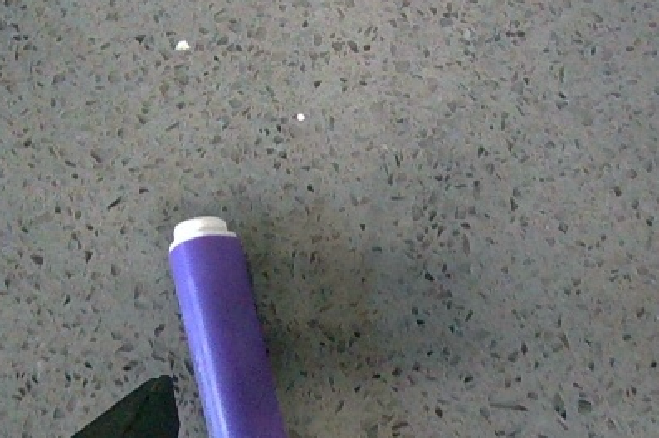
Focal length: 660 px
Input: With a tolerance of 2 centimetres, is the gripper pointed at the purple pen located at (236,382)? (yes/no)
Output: no
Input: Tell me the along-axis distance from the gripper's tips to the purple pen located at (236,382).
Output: 3.0 centimetres
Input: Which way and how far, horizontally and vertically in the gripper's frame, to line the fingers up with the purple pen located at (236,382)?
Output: 3.8 centimetres left / 2.1 centimetres down
